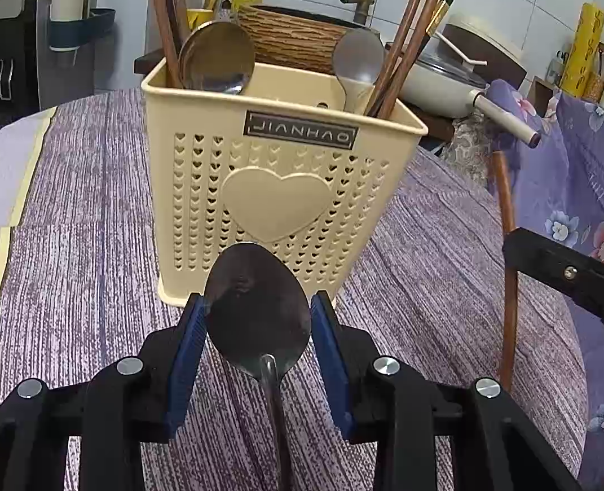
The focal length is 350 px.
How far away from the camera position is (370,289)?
0.287m

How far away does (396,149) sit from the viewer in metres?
0.163

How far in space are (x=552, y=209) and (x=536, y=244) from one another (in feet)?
3.023

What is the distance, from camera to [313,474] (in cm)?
16.6

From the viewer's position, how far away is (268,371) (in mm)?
109

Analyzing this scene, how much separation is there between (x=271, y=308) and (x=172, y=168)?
0.287ft

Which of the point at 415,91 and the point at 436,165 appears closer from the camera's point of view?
the point at 436,165

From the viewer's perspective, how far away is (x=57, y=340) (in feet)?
0.584

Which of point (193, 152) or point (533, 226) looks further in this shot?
point (533, 226)

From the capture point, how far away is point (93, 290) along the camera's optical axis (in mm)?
214

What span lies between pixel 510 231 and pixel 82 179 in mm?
359

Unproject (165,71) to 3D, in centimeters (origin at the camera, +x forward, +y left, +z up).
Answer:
(15.8, 7.2, 9.3)

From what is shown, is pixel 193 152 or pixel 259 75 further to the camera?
pixel 259 75

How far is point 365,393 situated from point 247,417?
0.134m

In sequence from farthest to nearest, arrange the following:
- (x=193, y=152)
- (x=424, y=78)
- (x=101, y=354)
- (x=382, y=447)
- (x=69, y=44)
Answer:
(x=424, y=78), (x=69, y=44), (x=101, y=354), (x=193, y=152), (x=382, y=447)

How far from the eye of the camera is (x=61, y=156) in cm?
31.4

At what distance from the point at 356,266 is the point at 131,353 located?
19.4cm

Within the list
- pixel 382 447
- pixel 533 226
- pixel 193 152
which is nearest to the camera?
pixel 382 447

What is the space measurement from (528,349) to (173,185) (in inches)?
12.94

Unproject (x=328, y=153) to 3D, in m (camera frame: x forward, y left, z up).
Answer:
(0.160, -0.013, 0.043)

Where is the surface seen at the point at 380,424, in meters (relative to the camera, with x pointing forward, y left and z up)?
(0.069, -0.019, -0.040)

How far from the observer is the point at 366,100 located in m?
0.200

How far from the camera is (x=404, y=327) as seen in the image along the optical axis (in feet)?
0.867
